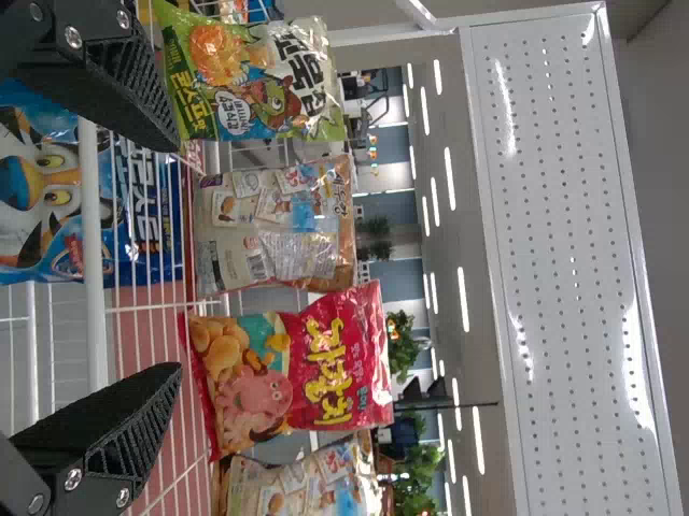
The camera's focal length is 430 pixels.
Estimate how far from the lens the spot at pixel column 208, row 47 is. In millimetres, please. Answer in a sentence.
In camera coordinates, the spot at pixel column 208, row 47 has a depth of 451 millimetres.
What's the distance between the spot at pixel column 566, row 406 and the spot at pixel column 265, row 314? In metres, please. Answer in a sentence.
The estimated distance from the spot at pixel column 265, row 314 to the spot at pixel column 566, row 406 is 0.364 metres.
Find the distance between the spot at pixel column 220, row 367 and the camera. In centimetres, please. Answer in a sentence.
The distance from the camera to the spot at pixel column 220, row 367 is 43.9 centimetres.
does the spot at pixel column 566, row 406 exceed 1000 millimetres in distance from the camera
no
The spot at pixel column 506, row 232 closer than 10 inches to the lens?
no
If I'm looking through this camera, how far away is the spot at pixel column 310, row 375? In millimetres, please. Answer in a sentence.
The spot at pixel column 310, row 375 lies at roughly 453 millimetres from the camera.
